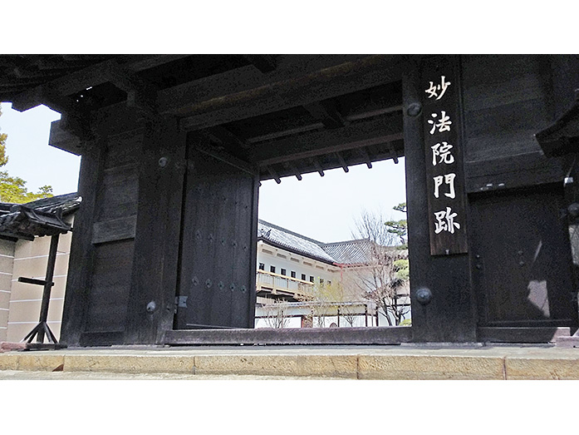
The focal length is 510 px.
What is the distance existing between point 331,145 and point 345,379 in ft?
14.4

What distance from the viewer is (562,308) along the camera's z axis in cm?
370

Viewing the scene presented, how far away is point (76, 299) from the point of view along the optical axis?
19.1 feet

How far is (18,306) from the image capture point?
6684 mm

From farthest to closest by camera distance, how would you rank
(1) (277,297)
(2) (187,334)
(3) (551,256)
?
1. (1) (277,297)
2. (2) (187,334)
3. (3) (551,256)

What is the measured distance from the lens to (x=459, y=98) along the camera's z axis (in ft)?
13.9

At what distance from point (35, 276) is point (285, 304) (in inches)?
665

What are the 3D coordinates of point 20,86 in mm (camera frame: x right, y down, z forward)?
(-2868, -1390, 5477)

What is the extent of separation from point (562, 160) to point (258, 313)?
809 inches

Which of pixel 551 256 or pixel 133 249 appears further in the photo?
pixel 133 249

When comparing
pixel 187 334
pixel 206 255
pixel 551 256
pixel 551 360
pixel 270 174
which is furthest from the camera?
pixel 270 174

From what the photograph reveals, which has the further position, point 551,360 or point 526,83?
point 526,83

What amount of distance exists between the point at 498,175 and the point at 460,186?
28 centimetres

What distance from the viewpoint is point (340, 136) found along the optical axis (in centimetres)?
647

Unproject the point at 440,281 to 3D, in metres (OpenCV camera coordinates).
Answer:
(1.16, 0.49, 3.93)

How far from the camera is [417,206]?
13.6 feet

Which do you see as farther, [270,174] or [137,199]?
[270,174]

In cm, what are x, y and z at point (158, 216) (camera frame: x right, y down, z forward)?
(-141, -1, 551)

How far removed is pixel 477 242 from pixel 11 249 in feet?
19.4

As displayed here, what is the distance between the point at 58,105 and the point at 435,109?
162 inches

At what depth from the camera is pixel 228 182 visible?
6727mm

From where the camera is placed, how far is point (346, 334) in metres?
4.35

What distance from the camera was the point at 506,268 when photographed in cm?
394
